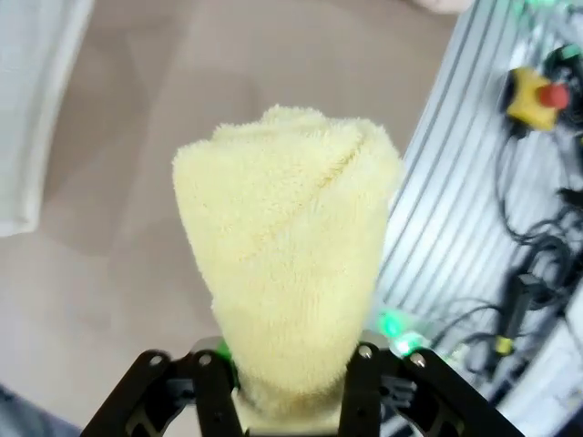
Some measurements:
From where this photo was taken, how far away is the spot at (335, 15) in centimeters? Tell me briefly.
The spot at (335, 15) has a depth from the camera of 24 cm.

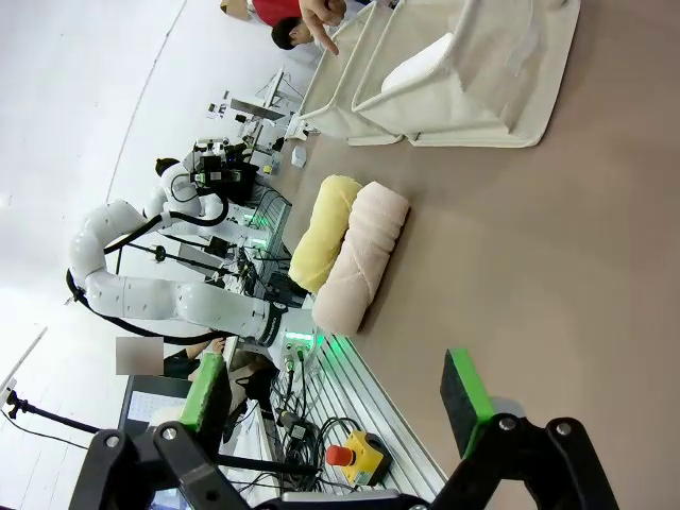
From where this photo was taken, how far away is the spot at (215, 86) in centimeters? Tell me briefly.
The spot at (215, 86) has a depth from the camera of 443 cm.

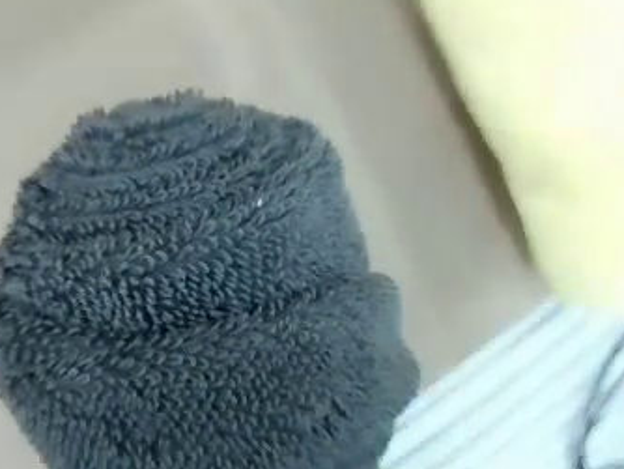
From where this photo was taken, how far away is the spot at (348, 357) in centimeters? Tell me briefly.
The spot at (348, 357) has a depth from the camera of 10 cm.

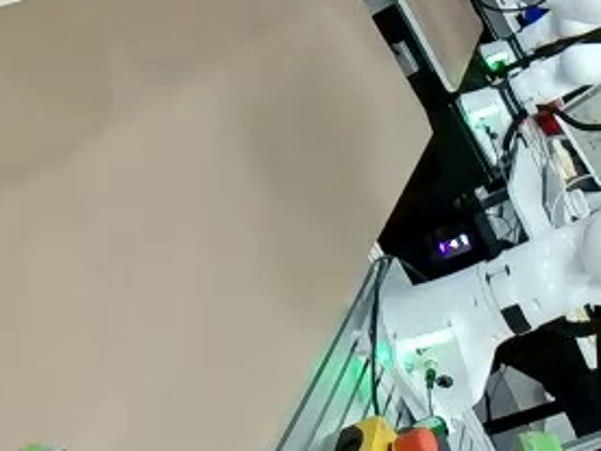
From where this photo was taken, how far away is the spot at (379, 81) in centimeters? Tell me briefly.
The spot at (379, 81) has a depth from the camera of 101 cm.

